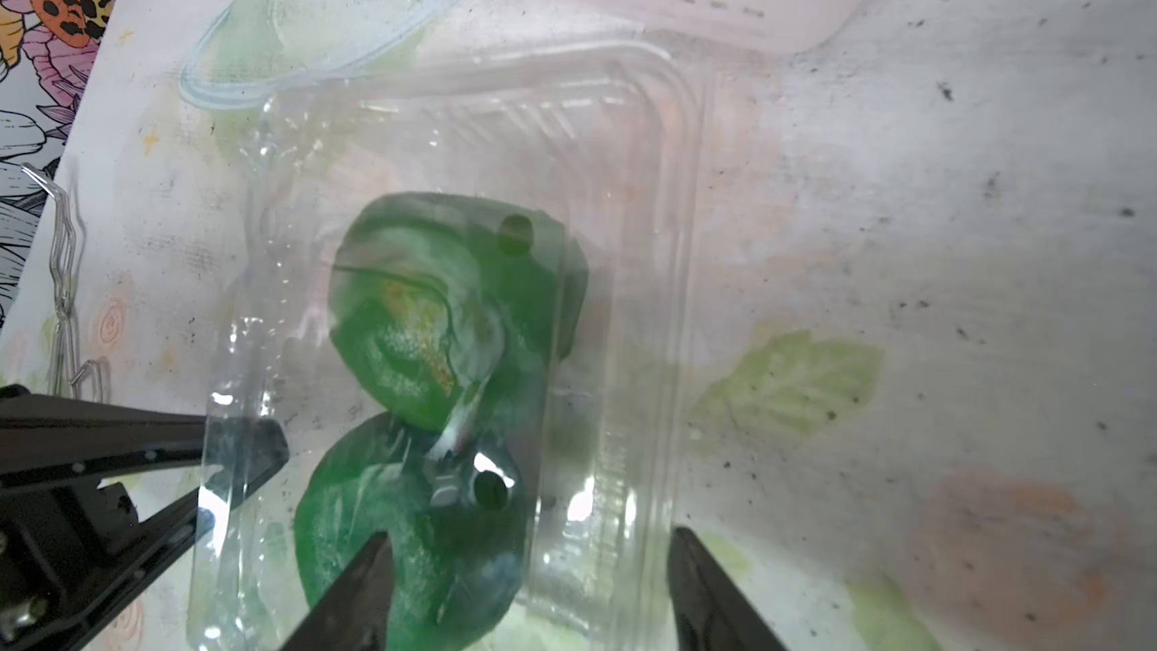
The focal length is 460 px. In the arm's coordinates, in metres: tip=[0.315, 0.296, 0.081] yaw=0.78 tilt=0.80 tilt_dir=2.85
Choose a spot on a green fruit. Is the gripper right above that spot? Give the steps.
Green fruit: at (451, 507)
Going straight down, the gripper lands at: (620, 487)
Gap right in the image ≈ -0.034 m
Gap up in the image ≈ 0.000 m
Image right, in the arm's axes = (cos(yaw), sin(yaw)) = (cos(0.78), sin(0.78)) = (0.711, 0.703)
Image up, in the arm's axes = (-sin(yaw), cos(yaw)) = (-0.703, 0.711)
Move = gap right × image right + gap up × image up = -0.034 × (0.711, 0.703) + 0.000 × (-0.703, 0.711) = (-0.024, -0.024) m
Target = tip + move = (0.315, 0.296) + (-0.024, -0.024) = (0.291, 0.272) m
Distance to move = √((-0.024)² + (-0.024)²) = 0.034 m
Lined up (within 0.02 m)? 0.034 ≥ 0.02, so no
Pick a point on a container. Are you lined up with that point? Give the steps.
Container: at (563, 131)
Going straight down, the gripper lands at: (620, 487)
Gap right in the image ≈ -0.019 m
Gap up in the image ≈ 0.130 m
Image right, in the arm's axes = (cos(yaw), sin(yaw)) = (cos(0.78), sin(0.78)) = (0.711, 0.703)
Image up, in the arm's axes = (-sin(yaw), cos(yaw)) = (-0.703, 0.711)
Move = gap right × image right + gap up × image up = -0.019 × (0.711, 0.703) + 0.130 × (-0.703, 0.711) = (-0.105, 0.079) m
Target = tip + move = (0.315, 0.296) + (-0.105, 0.079) = (0.210, 0.375) m
Distance to move = √((-0.105)² + 0.079²) = 0.131 m
Lined up (within 0.02 m)? 0.131 ≥ 0.02, so no
